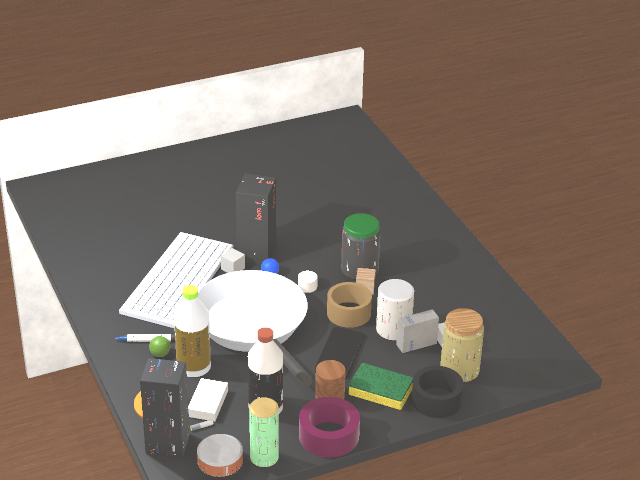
From the marker located at <144, 337> to the can located at <393, 306> it is 0.51 m.
From where the picture was taken, the can located at <393, 306> is about 2.94 m away.
Between pixel <74, 356> and the jar located at <360, 244>, the one lying at greater depth is pixel <74, 356>.
